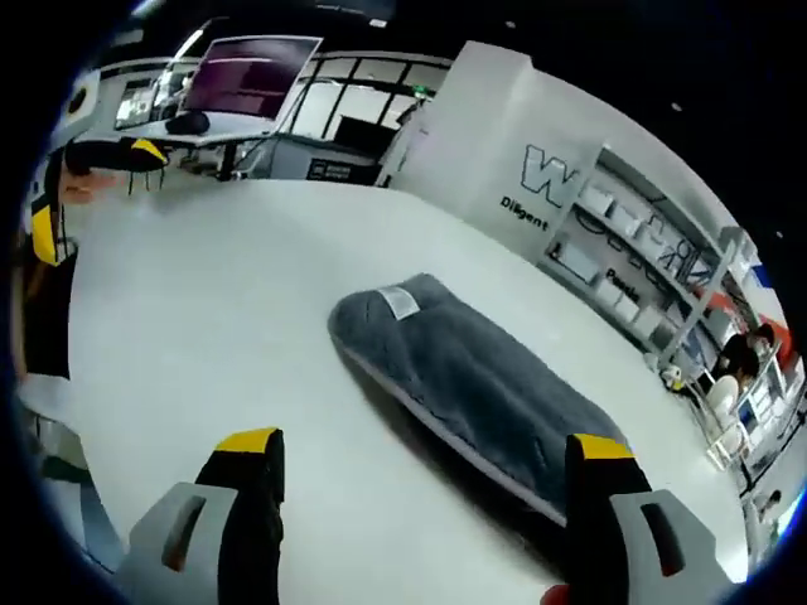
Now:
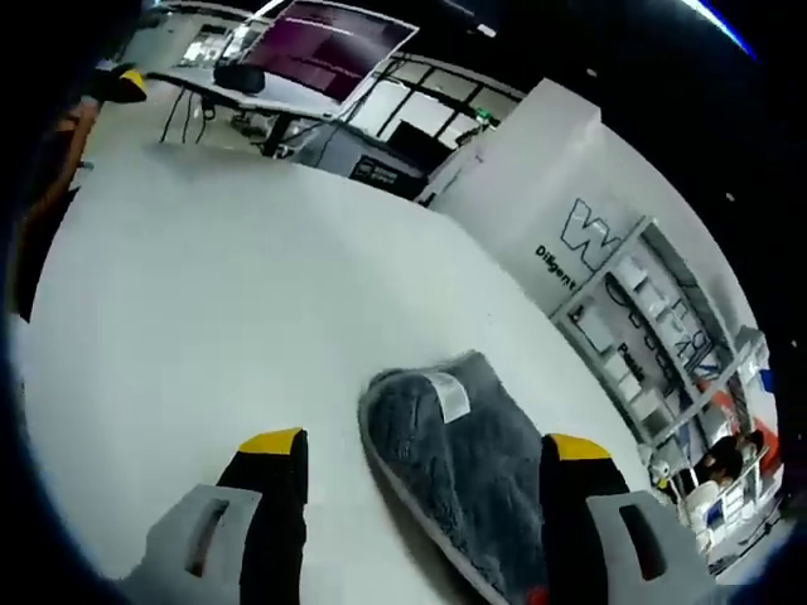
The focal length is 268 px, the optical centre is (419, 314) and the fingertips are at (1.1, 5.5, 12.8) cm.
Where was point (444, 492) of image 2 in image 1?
[397, 359]
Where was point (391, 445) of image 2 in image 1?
[351, 336]
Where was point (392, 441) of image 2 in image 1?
[352, 333]
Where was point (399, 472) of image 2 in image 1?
[359, 351]
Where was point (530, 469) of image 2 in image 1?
[485, 347]
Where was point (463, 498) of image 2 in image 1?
[420, 367]
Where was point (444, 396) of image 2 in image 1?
[392, 300]
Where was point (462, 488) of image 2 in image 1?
[419, 362]
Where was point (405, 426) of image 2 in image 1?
[359, 321]
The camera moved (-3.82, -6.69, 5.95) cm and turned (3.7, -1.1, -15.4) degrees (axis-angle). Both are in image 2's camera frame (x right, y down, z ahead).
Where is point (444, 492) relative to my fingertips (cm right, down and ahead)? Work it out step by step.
In image 1: (397, 359)
Lens distortion: too large to triangulate
Depth by eye ≈ 13.6 cm
Right of the camera ≈ 1.5 cm
Down from the camera ≈ 10.8 cm
From the fingertips = (right, down, depth) - fingertips = (1.5, 10.8, 13.6) - (1.1, 5.5, 12.8) = (0.4, 5.3, 0.8) cm
Would closing now pinch that exact spot? no
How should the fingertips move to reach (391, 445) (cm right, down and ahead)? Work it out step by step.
In image 1: (351, 336)
Lens distortion: too large to triangulate
Depth by eye ≈ 15.5 cm
Right of the camera ≈ -1.8 cm
Down from the camera ≈ 8.4 cm
From the fingertips = (right, down, depth) - fingertips = (-1.8, 8.4, 15.5) - (1.1, 5.5, 12.8) = (-2.9, 2.9, 2.7) cm
Would closing now pinch that exact spot? no
